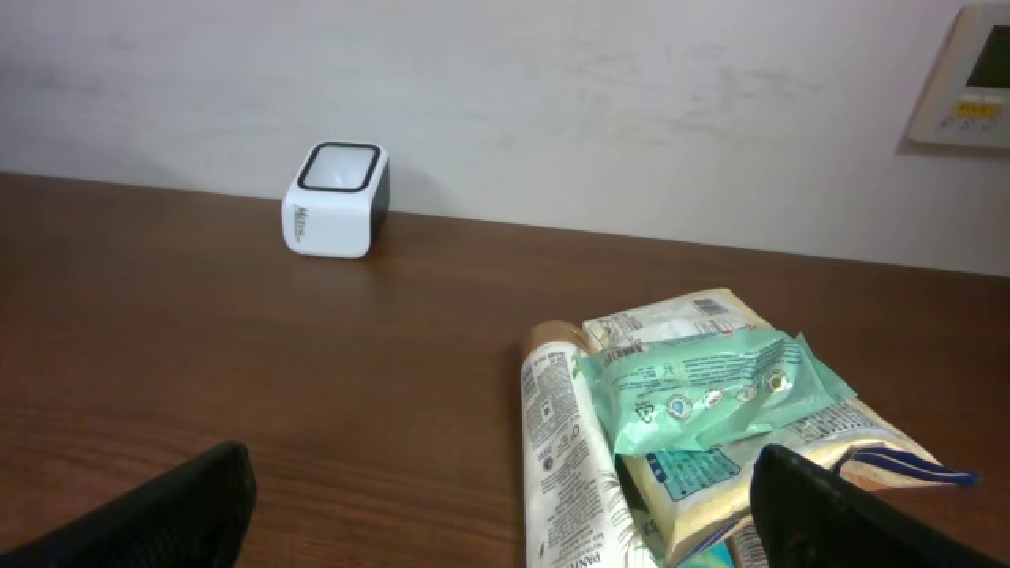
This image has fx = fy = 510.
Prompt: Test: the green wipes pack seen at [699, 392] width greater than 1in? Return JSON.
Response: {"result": true}

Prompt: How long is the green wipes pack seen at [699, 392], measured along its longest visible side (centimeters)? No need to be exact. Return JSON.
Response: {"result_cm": 12}

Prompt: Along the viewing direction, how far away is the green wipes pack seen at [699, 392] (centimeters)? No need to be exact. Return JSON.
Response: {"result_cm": 26}

